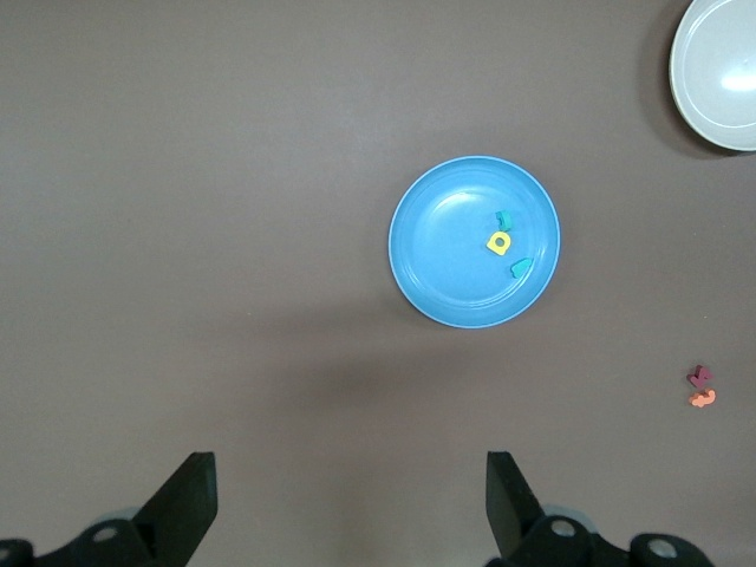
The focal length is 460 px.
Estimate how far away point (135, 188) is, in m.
0.52
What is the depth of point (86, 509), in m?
0.59
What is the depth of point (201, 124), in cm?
51.3
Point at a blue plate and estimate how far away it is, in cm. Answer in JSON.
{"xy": [450, 277], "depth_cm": 54.5}
